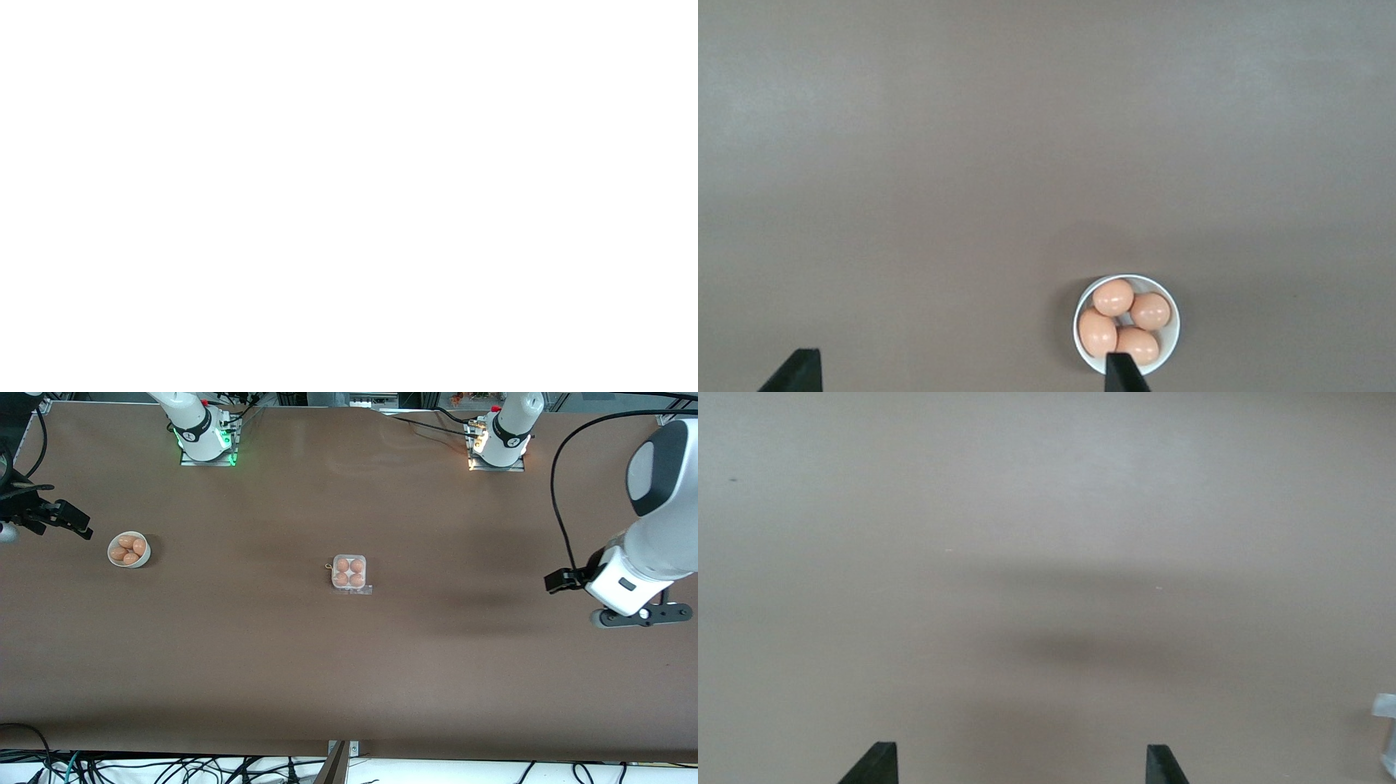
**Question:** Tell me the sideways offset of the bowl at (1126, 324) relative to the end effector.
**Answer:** right 16.0 centimeters

